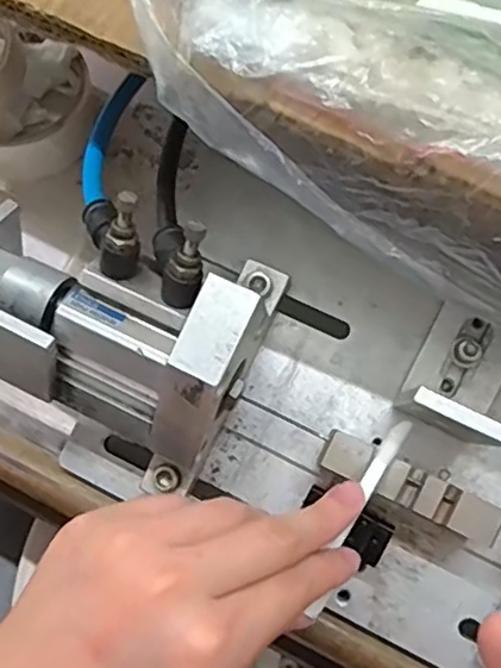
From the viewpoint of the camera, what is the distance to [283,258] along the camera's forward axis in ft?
1.014

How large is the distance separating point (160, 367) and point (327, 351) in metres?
0.090

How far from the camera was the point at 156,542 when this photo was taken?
201 millimetres

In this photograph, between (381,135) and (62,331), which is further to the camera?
(62,331)

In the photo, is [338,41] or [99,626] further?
[338,41]

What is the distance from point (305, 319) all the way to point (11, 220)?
0.136m

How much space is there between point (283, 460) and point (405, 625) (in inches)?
3.35

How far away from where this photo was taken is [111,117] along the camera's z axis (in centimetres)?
30.3

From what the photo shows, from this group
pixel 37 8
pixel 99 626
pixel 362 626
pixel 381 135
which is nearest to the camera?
pixel 99 626

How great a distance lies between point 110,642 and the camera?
0.185 meters

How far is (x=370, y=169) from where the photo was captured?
0.710 feet

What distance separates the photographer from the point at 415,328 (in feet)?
0.981

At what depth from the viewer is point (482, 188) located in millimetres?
205

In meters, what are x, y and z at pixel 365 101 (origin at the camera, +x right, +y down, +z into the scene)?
(0.034, -0.069, 0.213)

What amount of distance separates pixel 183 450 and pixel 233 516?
1.70 inches

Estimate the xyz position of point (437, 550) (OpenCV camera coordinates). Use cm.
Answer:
(7.8, 9.2, 28.7)

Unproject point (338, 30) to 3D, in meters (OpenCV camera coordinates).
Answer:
(0.027, -0.094, 0.223)

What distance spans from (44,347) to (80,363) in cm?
2.0

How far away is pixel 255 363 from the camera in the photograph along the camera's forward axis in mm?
305

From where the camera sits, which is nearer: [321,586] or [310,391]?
[321,586]

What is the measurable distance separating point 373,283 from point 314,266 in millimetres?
27

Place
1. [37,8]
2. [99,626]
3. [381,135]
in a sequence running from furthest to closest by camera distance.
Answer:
[37,8]
[381,135]
[99,626]

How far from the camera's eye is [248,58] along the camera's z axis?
21.7 centimetres
